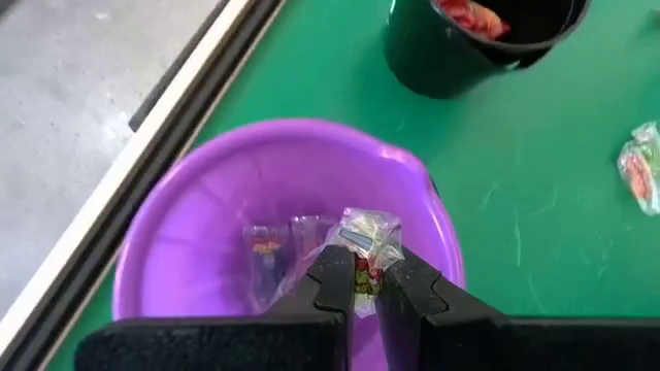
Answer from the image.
Q: the camera and the point at column 572, row 71 less than 63cm apart? Yes or no?
A: yes
Q: For the point at column 264, row 161 and the point at column 78, row 96, which is farther from the camera?
A: point at column 78, row 96
Q: Tell which is farther away: the point at column 53, row 217 or the point at column 358, row 163.
A: point at column 53, row 217
Q: Which has more distance from the camera: the point at column 97, row 127 or the point at column 356, row 57?
A: point at column 97, row 127
Q: Straight-line distance, the point at column 356, row 57 to the point at column 264, row 161? Use centimetres. No need to be exact. Digits only.
A: 19
